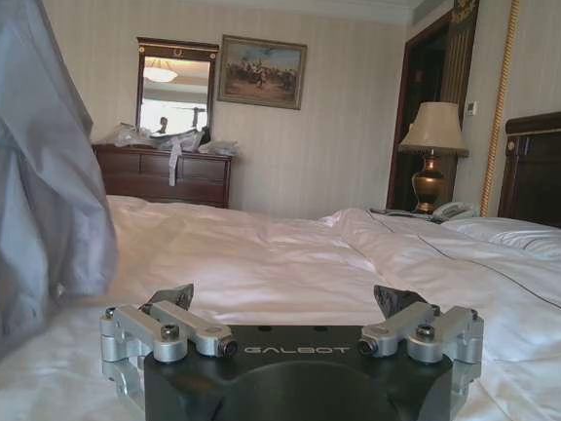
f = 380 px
the spot at (282, 5) z-depth - 3.60 metres
the spot at (433, 156) distance to camera - 2.54 metres
the spot at (176, 27) depth value - 3.53 metres
spatial distance the spot at (433, 156) to the spot at (282, 5) - 2.17 metres
the spot at (384, 278) camera range - 0.90 metres
